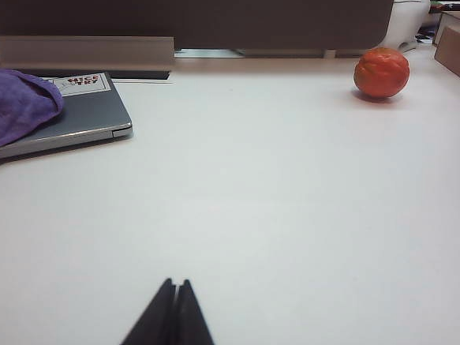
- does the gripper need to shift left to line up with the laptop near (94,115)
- Yes
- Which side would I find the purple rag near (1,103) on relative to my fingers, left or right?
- Left
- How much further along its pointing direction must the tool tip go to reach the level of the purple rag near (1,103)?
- Approx. 31.7 cm
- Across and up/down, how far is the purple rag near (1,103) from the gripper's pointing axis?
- Left 24.1 cm / down 8.6 cm
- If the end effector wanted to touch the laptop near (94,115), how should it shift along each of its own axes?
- Left 15.6 cm / down 12.5 cm / forward 37.1 cm
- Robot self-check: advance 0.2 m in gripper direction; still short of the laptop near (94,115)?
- Yes
